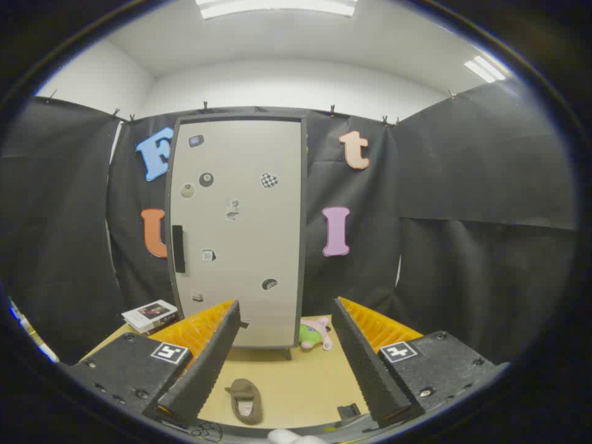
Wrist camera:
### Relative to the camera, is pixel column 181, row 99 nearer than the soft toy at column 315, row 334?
No

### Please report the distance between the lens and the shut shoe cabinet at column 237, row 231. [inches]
19.7 inches

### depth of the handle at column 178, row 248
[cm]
47.1 centimetres

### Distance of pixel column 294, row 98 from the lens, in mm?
1116 millimetres

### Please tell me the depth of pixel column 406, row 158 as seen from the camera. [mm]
1063 millimetres

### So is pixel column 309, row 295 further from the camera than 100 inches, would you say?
No

